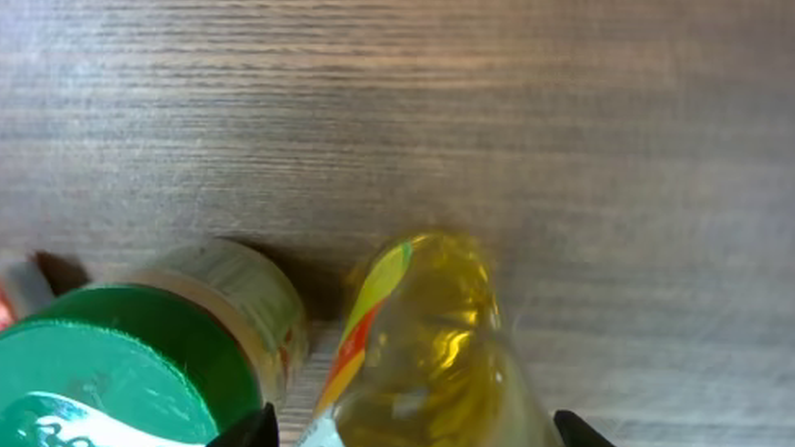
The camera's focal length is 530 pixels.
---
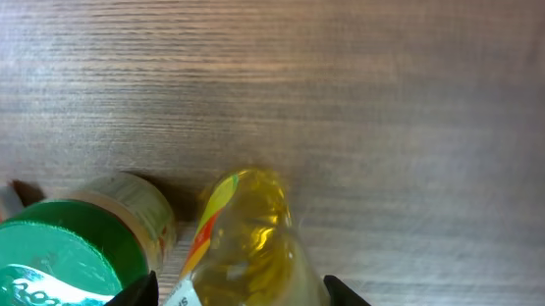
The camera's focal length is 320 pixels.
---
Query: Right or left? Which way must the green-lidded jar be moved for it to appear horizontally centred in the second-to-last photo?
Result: right
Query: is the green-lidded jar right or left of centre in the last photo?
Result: left
